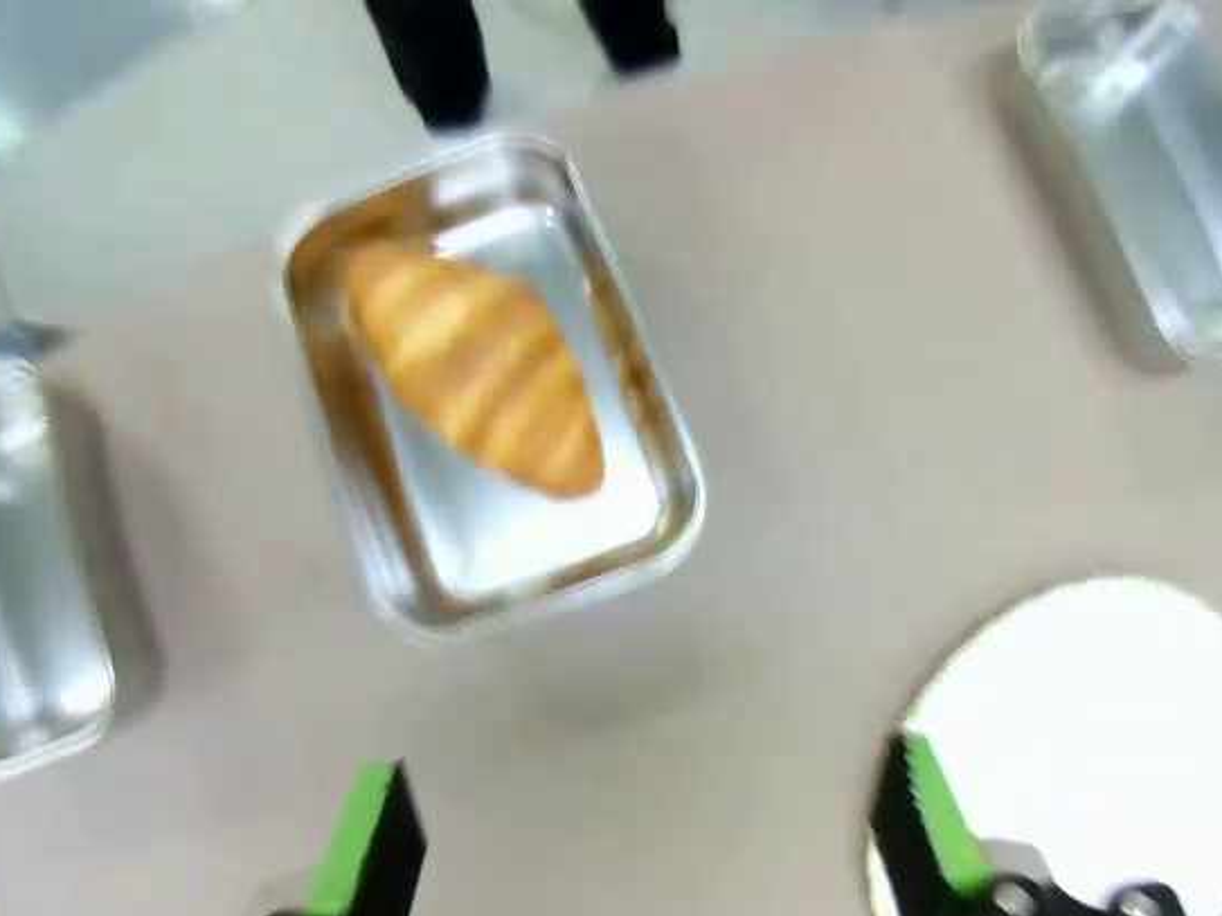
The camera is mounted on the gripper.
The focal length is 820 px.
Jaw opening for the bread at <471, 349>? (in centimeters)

6.6 cm

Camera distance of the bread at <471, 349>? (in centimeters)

30.4 cm

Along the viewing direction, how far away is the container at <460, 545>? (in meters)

0.349 m

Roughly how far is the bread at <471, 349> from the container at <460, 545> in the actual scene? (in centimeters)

8.8 cm

